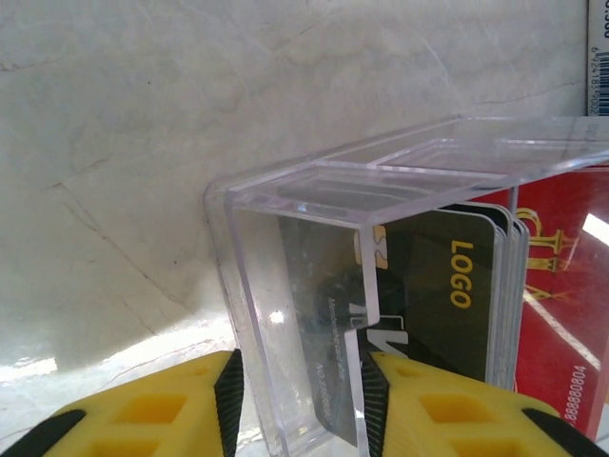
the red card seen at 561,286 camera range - 87 mm
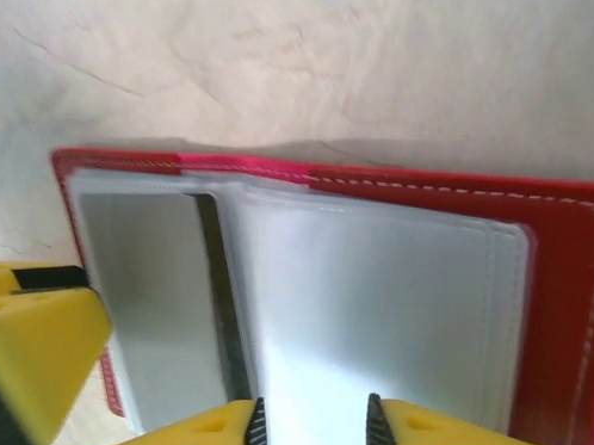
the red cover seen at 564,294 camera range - 83 mm
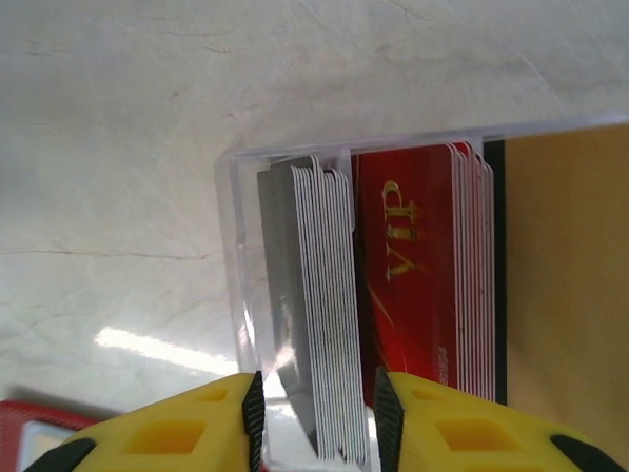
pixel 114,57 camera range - 162 mm
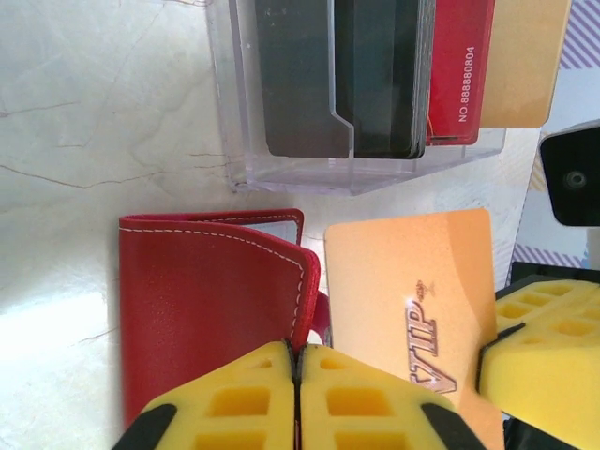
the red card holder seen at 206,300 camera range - 113 mm
